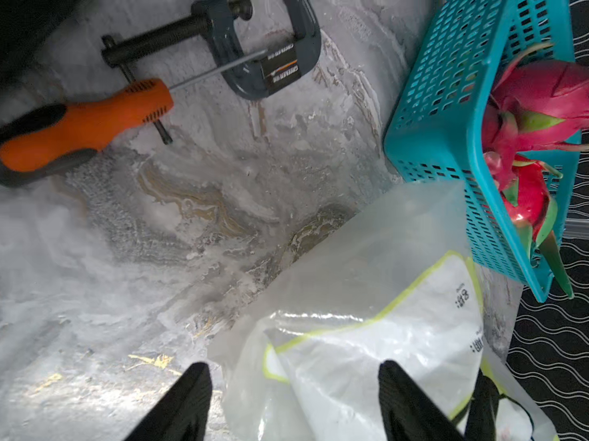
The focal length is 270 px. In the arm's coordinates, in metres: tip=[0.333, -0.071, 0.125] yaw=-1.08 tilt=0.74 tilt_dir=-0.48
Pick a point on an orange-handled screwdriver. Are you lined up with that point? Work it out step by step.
Orange-handled screwdriver: at (59, 135)
Going straight down, the gripper lands at: (199, 295)
Error right in the picture ≈ -0.067 m
Error up in the picture ≈ 0.085 m
Picture right, in the arm's axes = (cos(yaw), sin(yaw)) = (cos(-1.08), sin(-1.08)) = (0.471, -0.882)
Picture up, in the arm's axes = (-sin(yaw), cos(yaw)) = (0.882, 0.471)
Move = error right × picture right + error up × picture up = -0.067 × (0.471, -0.882) + 0.085 × (0.882, 0.471) = (0.043, 0.099) m
Goal = tip + move = (0.333, -0.071) + (0.043, 0.099) = (0.376, 0.028) m
Distance to move = √(0.043² + 0.099²) = 0.108 m
Lined up (within 0.02 m)? 0.108 ≥ 0.02, so no
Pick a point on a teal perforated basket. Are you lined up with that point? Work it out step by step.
Teal perforated basket: at (480, 32)
Going straight down, the gripper lands at: (199, 295)
Error right in the picture ≈ 0.206 m
Error up in the picture ≈ 0.190 m
Picture right, in the arm's axes = (cos(yaw), sin(yaw)) = (cos(-1.08), sin(-1.08)) = (0.471, -0.882)
Picture up, in the arm's axes = (-sin(yaw), cos(yaw)) = (0.882, 0.471)
Move = error right × picture right + error up × picture up = 0.206 × (0.471, -0.882) + 0.190 × (0.882, 0.471) = (0.265, -0.092) m
Goal = tip + move = (0.333, -0.071) + (0.265, -0.092) = (0.598, -0.163) m
Distance to move = √(0.265² + (-0.092)²) = 0.281 m
Lined up (within 0.02 m)? 0.281 ≥ 0.02, so no
